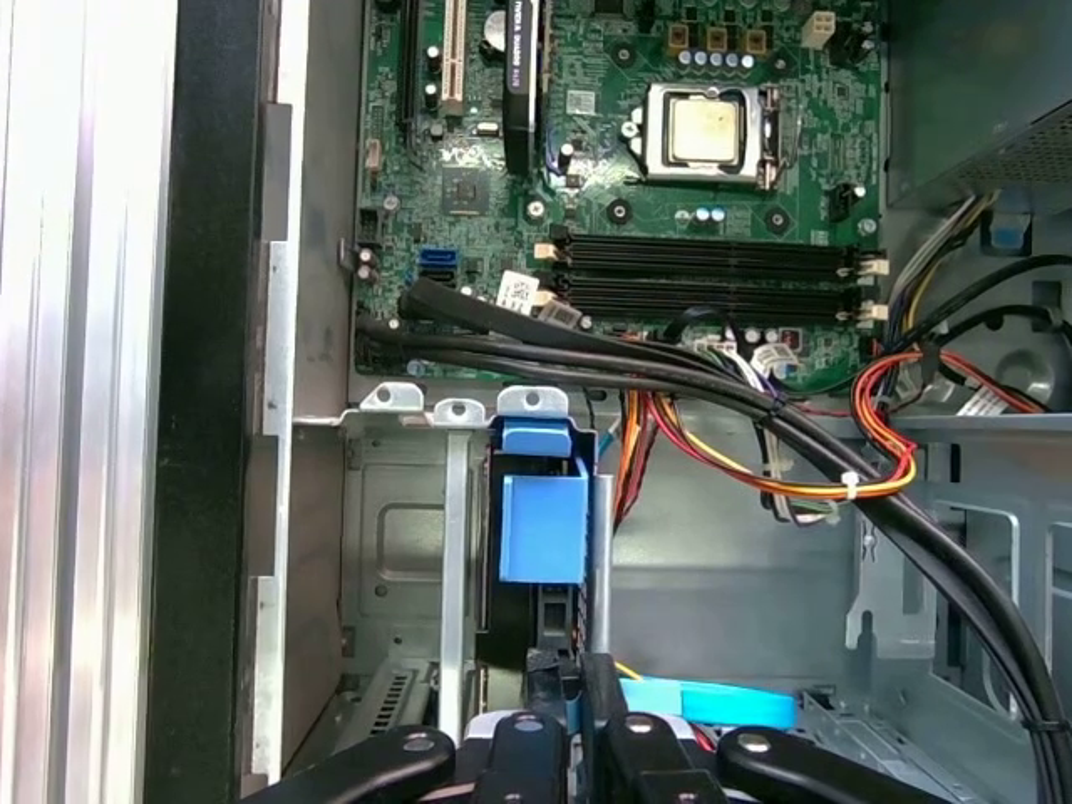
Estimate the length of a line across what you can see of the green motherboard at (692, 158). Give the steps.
Real size ~ 24.6 cm
Endpoints: (360, 158), (880, 158)
Size in the image = 880 - 360 = 520 px
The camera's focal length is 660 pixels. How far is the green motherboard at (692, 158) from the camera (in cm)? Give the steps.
Distance from the camera = focal length * real size / size in the image = 660 * 24.6 / 520 = 31.2 cm
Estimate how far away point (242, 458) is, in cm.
14.3
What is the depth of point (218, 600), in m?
0.142
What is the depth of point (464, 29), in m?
0.300
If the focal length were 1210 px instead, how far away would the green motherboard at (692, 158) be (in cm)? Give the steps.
Distance from the camera = focal length * real size / size in the image = 1210 * 24.6 / 520 = 57.2 cm
